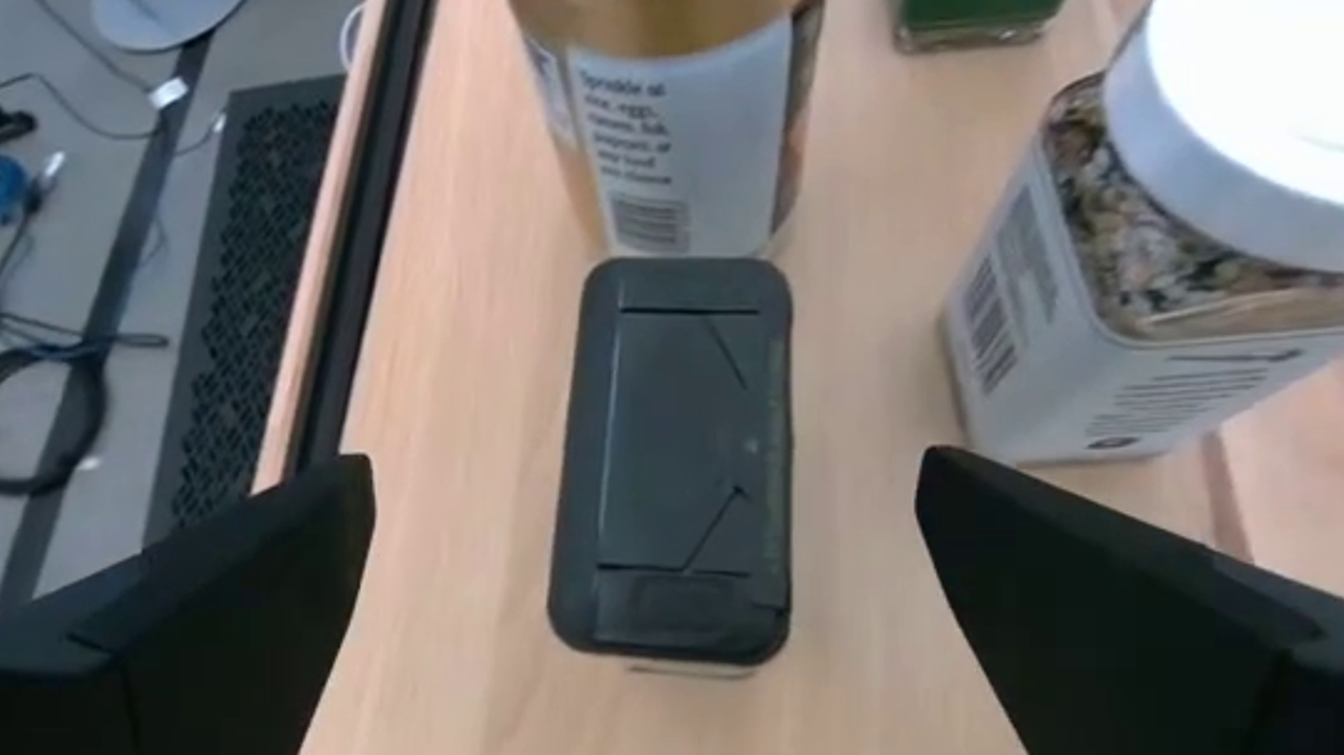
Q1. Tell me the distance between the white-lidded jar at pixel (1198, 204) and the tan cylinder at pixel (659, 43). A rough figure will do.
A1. As the crow flies, the white-lidded jar to the tan cylinder is 76 mm.

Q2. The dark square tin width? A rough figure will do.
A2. From the image, the width of the dark square tin is estimated at 30 mm.

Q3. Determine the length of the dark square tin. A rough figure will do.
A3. Based on the photo, the length of the dark square tin is estimated at 56 mm.

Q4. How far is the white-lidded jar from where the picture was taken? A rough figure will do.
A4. The picture puts the white-lidded jar at a depth of 94 mm.

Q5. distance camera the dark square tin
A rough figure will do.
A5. Seen from the camera, the dark square tin lies at a depth of 107 mm.

